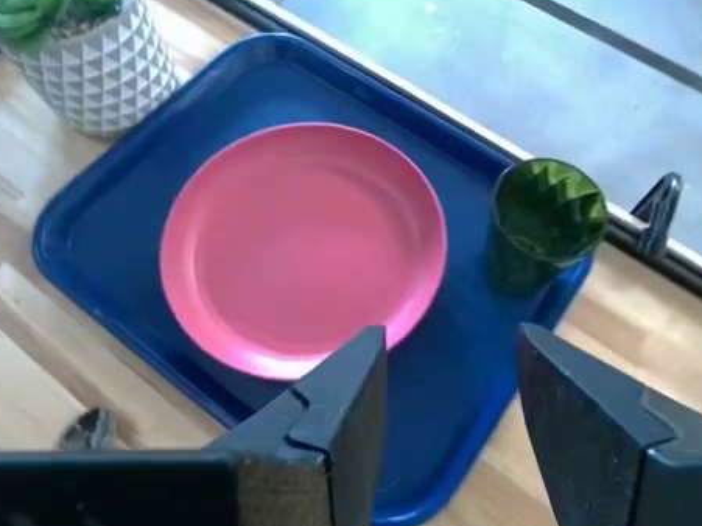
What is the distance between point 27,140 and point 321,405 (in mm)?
621

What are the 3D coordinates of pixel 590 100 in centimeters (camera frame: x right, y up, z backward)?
(80.2, 54.6, -160.4)

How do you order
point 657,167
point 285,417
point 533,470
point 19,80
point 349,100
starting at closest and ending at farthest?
point 285,417 → point 533,470 → point 349,100 → point 19,80 → point 657,167

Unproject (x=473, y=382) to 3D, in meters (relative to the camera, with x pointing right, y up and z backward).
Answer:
(0.109, -0.105, -0.437)

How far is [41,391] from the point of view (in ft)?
1.517

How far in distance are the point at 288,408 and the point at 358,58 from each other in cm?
56.3

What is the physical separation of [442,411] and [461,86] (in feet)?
4.757

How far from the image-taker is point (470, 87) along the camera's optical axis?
1.649 meters

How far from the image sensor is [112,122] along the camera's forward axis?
1.751 feet

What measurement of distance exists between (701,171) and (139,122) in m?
1.618

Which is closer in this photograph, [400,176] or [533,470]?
[533,470]

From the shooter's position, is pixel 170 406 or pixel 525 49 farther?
pixel 525 49

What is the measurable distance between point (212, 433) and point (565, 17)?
190.7 centimetres

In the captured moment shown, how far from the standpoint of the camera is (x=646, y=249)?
1.482 feet

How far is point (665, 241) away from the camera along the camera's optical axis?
1.460 feet

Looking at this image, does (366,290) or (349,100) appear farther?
(349,100)

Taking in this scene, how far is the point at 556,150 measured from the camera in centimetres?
153.3

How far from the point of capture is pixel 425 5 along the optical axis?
1813mm

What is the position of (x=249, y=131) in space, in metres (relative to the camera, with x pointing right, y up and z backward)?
(-0.107, 0.141, -0.555)

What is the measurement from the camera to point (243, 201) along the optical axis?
49.8 centimetres

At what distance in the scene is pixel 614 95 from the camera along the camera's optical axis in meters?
1.604

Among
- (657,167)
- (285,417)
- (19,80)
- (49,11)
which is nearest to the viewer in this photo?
(285,417)

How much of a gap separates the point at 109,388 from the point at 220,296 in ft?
0.393
